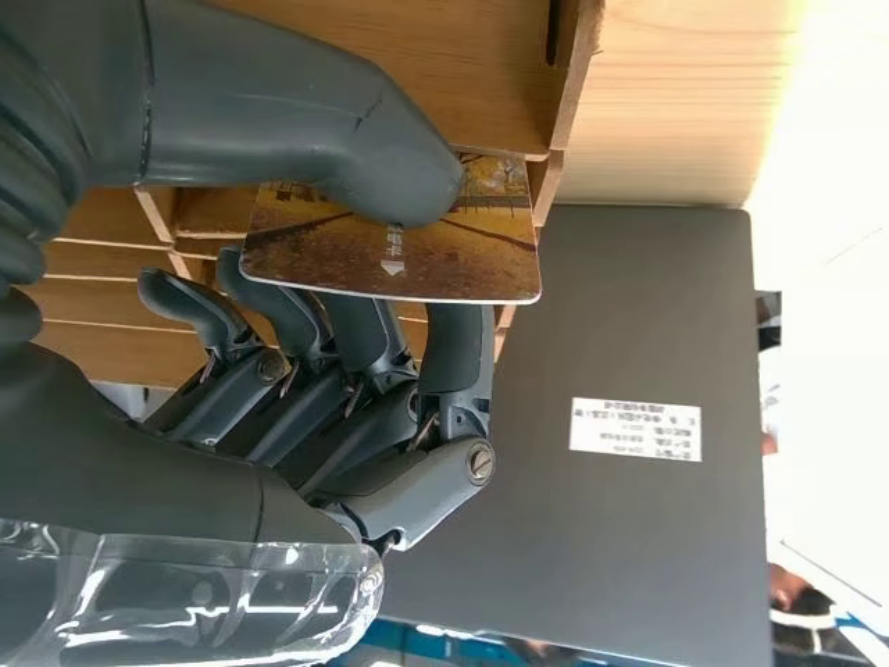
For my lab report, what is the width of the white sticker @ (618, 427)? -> 3 cm
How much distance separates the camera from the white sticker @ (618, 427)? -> 32 cm
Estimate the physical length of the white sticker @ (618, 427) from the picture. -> 7 cm
